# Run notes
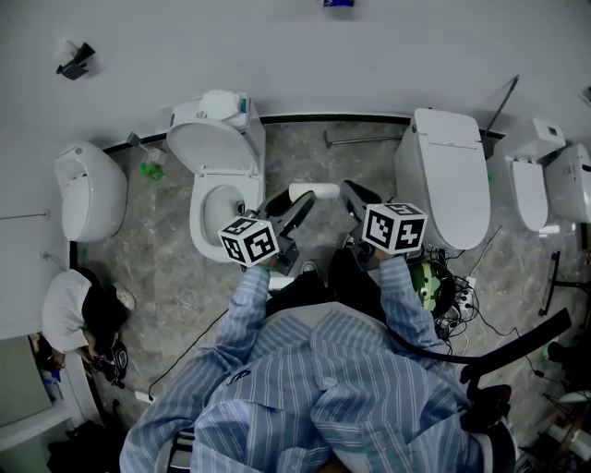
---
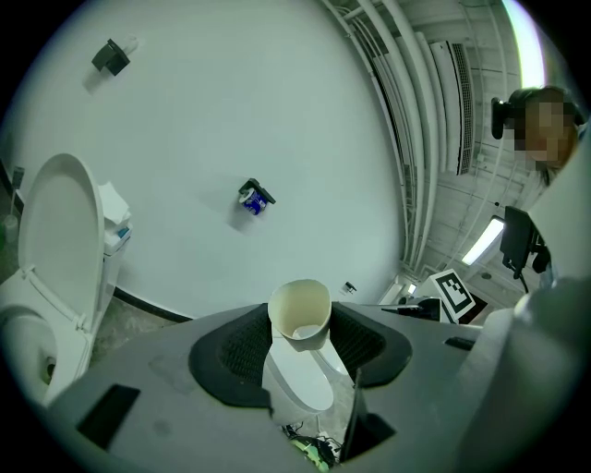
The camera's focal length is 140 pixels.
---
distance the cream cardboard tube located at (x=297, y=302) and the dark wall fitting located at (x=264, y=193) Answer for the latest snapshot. 67.0 cm
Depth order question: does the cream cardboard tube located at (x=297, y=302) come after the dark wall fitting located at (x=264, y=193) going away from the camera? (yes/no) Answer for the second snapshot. no
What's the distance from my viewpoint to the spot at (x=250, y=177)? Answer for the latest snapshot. 70.5 cm
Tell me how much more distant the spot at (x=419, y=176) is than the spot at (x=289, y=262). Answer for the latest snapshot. 16.6 cm
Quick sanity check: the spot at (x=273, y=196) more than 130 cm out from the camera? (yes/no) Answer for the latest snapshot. no
